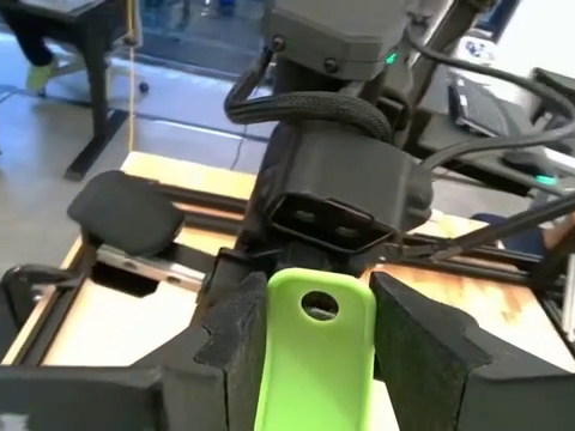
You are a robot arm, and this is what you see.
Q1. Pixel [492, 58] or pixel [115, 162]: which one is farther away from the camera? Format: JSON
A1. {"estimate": "pixel [492, 58]"}

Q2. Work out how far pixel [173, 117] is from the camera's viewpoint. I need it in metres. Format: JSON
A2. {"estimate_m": 2.52}

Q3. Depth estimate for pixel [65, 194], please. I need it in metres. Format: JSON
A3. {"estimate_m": 1.80}

